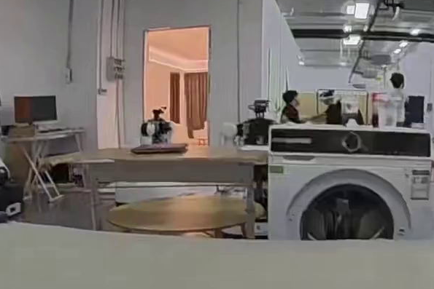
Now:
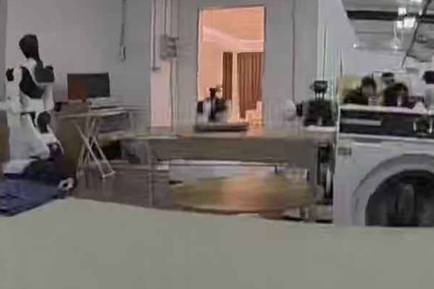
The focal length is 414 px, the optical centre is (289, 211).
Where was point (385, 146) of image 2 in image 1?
[316, 163]
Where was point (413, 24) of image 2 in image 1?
[358, 41]
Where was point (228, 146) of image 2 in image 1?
[171, 167]
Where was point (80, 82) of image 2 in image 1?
[27, 105]
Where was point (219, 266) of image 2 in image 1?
[146, 283]
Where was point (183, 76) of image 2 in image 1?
[129, 98]
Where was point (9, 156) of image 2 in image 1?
out of view
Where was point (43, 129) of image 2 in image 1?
out of view
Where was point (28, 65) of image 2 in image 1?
out of view
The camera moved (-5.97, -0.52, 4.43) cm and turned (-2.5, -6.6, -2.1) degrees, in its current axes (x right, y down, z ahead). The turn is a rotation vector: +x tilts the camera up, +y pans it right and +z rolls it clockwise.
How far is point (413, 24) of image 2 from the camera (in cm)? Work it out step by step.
In image 1: (358, 41)
Lens distortion: too large to triangulate
Depth ≈ 775.3 cm
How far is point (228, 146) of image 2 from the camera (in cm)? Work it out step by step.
In image 1: (171, 167)
Lens distortion: small
Corrected for the turn = (171, 167) rotated by (2.5, 6.6, 2.1) degrees = (223, 147)
Disparity in x = 223 - 228 = -5 px, too small to triangulate
Depth ≈ 157.2 cm
